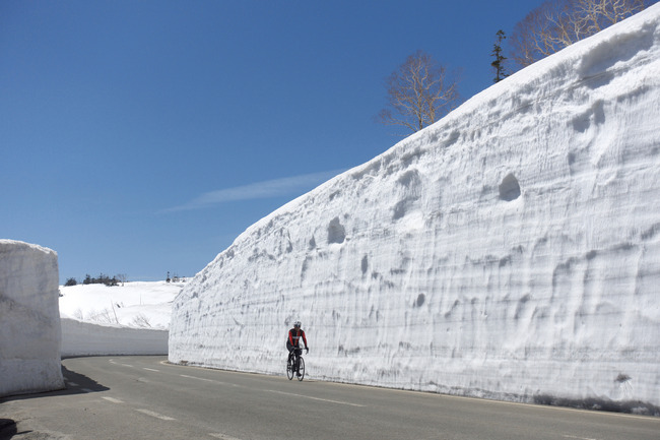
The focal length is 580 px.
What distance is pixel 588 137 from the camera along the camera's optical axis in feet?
36.7

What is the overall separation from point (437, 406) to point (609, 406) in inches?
109

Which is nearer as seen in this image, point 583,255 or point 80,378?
point 583,255

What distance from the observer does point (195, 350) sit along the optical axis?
2922 centimetres

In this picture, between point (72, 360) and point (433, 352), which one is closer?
point (433, 352)

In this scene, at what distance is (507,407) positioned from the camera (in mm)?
9523

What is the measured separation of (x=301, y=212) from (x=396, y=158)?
5962mm

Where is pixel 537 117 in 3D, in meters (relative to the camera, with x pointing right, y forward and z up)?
(4.45, 12.41, 2.20)

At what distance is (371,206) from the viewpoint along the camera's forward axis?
17.8 meters

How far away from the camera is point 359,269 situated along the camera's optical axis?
17312 mm

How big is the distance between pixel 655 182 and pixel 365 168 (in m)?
10.0

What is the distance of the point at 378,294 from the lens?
16203mm

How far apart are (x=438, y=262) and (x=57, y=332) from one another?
9183 mm

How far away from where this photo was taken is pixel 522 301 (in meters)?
11.6

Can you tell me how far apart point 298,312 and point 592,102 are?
40.1ft

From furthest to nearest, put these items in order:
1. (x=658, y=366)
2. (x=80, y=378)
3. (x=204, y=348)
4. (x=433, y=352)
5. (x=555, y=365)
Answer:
(x=204, y=348)
(x=80, y=378)
(x=433, y=352)
(x=555, y=365)
(x=658, y=366)

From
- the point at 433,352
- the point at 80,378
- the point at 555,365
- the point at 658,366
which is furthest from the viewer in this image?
the point at 80,378

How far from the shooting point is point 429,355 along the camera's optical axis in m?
13.6

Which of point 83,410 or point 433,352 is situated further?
point 433,352

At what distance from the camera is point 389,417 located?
7.85 m

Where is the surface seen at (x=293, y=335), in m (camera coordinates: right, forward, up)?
(-1.05, 16.92, -3.38)

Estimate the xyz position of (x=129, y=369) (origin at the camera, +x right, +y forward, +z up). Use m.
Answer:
(-7.19, 20.75, -5.35)

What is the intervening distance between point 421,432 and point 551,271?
5.78 meters
